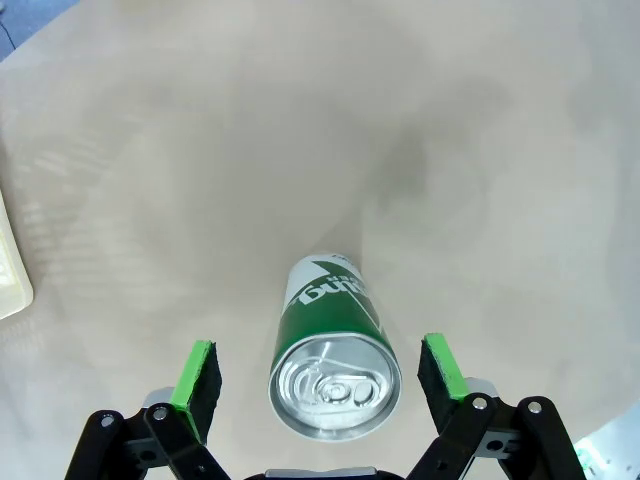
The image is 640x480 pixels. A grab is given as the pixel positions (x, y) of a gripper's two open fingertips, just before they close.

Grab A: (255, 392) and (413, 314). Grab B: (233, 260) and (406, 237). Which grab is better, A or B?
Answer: A

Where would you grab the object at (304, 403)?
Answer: [[251, 360], [412, 341]]

